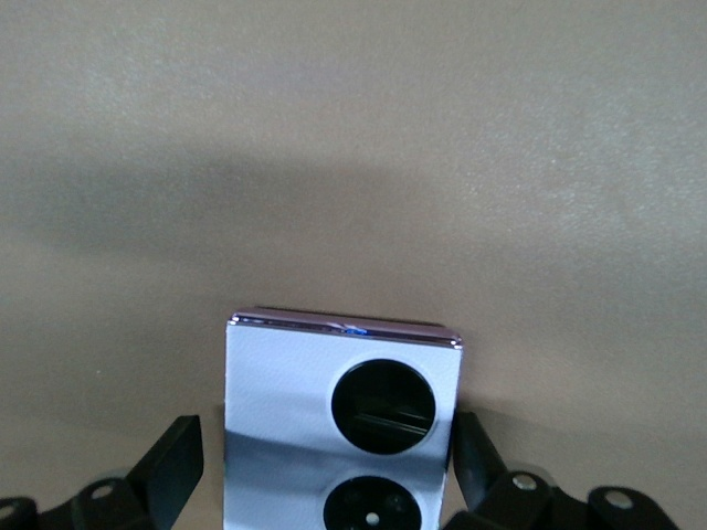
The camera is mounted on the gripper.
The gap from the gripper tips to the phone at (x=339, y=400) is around 4.0 cm.
